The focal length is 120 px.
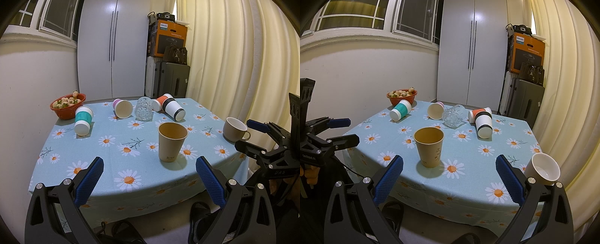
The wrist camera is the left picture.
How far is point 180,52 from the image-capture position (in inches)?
45.81

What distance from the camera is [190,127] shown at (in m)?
0.445

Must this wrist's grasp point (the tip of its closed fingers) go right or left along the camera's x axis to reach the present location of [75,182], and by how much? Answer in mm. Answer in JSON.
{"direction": "left", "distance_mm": 55}

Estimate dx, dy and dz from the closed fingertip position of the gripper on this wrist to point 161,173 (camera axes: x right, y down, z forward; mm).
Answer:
(27, 80, 130)

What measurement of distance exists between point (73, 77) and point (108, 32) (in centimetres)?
78.9

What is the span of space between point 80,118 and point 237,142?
0.417 meters

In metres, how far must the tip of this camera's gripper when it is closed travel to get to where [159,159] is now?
0.181

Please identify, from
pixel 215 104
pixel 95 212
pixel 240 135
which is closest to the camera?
pixel 95 212

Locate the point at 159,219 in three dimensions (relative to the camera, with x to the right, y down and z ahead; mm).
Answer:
(45, 490, 464)

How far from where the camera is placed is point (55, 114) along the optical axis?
2.659ft

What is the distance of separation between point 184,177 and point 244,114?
0.855m

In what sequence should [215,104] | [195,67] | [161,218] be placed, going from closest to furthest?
[161,218], [215,104], [195,67]

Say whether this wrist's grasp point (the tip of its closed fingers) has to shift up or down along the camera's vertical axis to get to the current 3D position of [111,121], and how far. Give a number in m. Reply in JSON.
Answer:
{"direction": "up", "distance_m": 0.052}

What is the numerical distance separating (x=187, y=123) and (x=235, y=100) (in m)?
0.697

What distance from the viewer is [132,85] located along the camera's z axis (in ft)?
5.559

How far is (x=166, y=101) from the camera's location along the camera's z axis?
49.7 centimetres

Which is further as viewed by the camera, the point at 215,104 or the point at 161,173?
the point at 215,104

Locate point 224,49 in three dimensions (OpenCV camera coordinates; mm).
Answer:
(707, -717, 752)

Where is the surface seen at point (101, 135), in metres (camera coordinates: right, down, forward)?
(-0.164, 0.033, 0.362)

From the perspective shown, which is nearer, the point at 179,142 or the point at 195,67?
the point at 179,142

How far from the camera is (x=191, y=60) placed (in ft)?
3.956

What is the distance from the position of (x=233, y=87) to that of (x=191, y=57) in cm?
72.2

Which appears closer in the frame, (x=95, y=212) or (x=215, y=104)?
(x=95, y=212)

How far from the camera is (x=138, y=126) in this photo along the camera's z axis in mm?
427

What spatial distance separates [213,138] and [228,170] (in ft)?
0.503

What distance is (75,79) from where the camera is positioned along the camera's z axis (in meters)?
1.270

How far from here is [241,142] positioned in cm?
13.1
